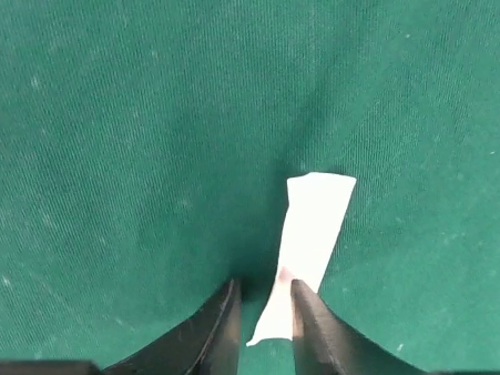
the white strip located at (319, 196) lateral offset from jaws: right 18mm
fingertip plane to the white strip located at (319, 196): 17mm
